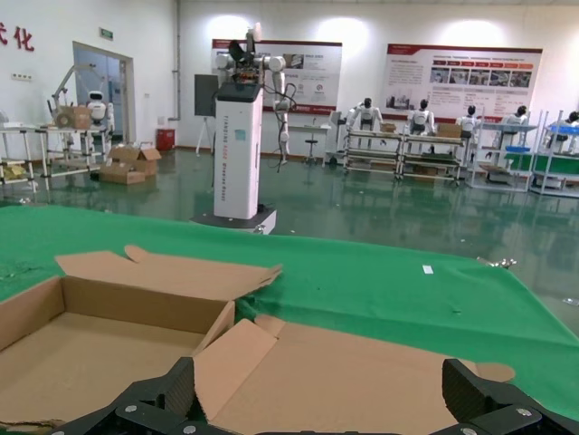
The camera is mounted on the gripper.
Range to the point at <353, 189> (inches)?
197.4
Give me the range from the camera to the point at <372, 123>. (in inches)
237.3
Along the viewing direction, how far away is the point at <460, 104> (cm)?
606.5
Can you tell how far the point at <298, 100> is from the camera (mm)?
6556
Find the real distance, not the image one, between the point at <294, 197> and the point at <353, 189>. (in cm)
99.7
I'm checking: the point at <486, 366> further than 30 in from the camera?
no
